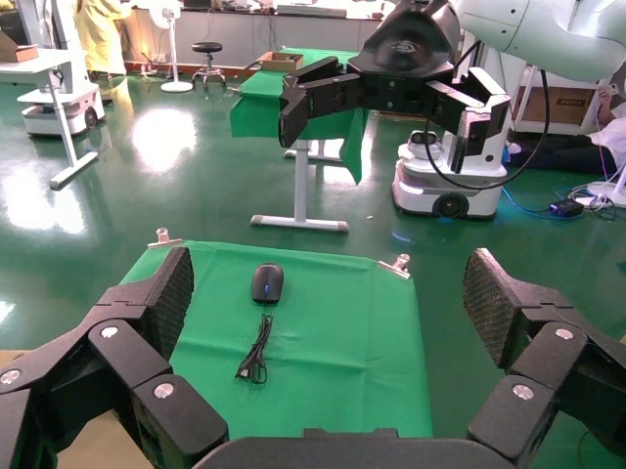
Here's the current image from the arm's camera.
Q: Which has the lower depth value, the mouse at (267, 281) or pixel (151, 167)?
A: The mouse at (267, 281).
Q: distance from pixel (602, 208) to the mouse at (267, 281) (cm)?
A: 262.3 cm.
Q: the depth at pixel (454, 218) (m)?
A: 2.458 m.
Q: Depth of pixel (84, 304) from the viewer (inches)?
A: 70.7 in.
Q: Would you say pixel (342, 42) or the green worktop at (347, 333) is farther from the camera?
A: Pixel (342, 42).
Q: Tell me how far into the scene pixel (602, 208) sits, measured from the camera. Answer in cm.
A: 264.5 cm.
